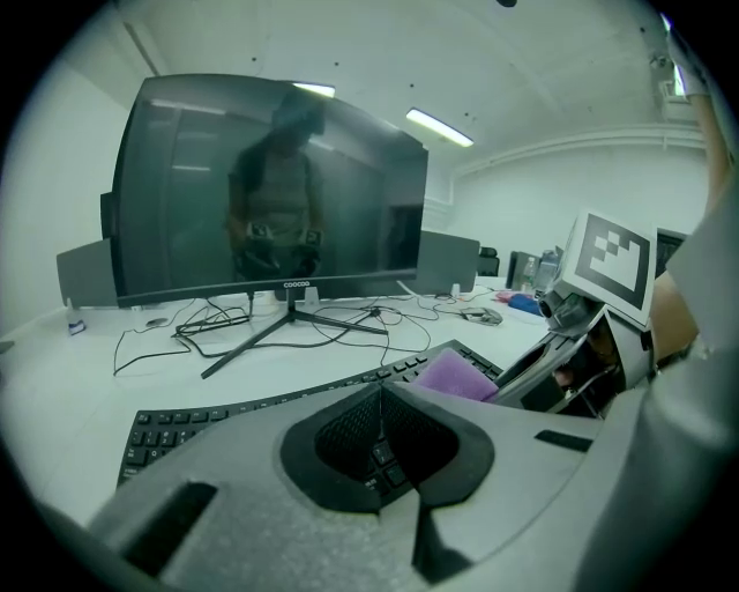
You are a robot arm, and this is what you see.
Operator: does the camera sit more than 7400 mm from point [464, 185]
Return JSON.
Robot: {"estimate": false}
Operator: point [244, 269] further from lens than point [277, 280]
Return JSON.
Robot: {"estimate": false}
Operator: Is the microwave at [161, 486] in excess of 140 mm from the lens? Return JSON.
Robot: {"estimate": null}
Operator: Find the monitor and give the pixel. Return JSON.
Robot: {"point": [271, 191]}
